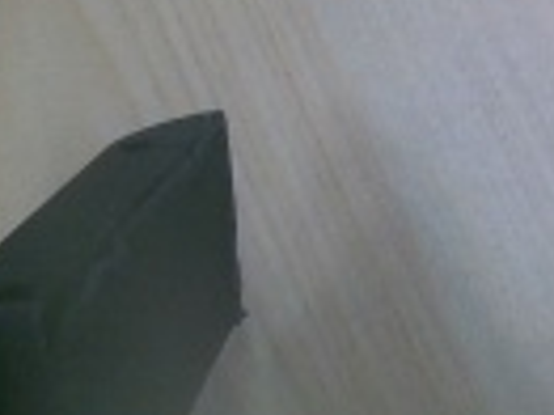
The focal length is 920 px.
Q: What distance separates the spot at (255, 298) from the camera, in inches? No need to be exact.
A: 5 in.
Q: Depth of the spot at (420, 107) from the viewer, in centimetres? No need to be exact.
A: 12 cm.
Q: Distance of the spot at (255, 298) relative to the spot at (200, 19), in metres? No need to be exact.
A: 0.04 m.
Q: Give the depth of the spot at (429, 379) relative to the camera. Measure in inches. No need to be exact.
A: 4 in.
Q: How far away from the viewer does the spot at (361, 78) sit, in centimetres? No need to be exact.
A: 12 cm.
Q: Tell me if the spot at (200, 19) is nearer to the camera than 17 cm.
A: Yes.
